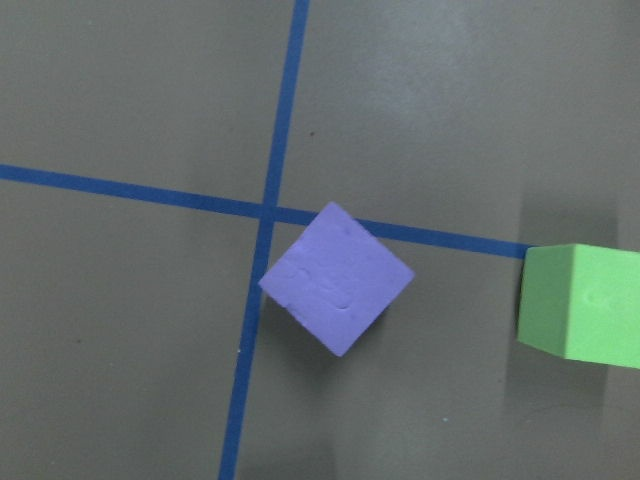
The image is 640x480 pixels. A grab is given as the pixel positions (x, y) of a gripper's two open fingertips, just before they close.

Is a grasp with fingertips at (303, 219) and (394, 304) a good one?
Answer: Yes

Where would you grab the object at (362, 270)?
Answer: [[284, 230], [386, 325]]

